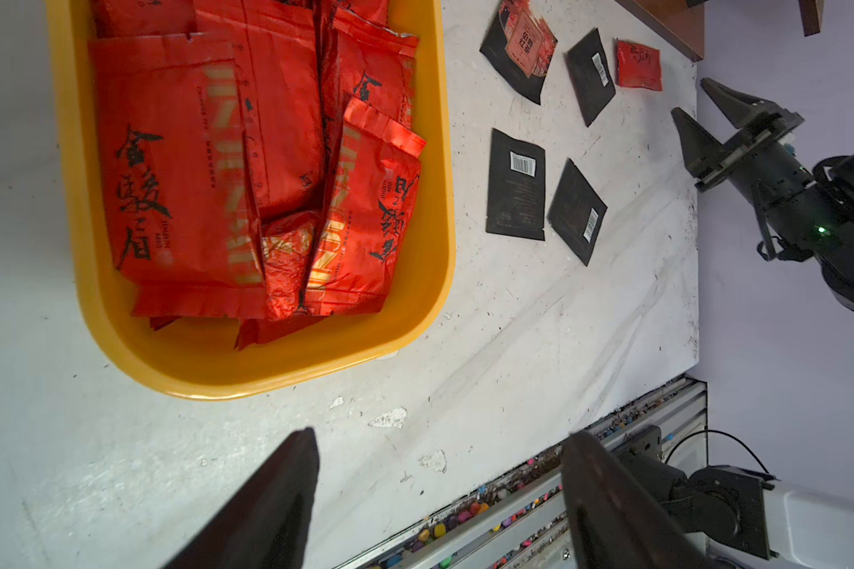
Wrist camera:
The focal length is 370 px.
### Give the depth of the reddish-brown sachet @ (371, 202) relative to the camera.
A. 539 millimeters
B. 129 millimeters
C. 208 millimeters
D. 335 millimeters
C

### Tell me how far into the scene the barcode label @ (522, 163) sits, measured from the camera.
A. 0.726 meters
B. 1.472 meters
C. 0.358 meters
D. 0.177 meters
C

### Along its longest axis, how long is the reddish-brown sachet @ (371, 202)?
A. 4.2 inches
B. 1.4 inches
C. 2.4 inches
A

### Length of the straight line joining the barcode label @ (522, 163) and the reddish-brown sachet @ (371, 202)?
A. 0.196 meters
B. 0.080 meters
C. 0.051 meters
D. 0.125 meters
A

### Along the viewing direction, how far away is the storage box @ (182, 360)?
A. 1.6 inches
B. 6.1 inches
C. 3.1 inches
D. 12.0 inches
B

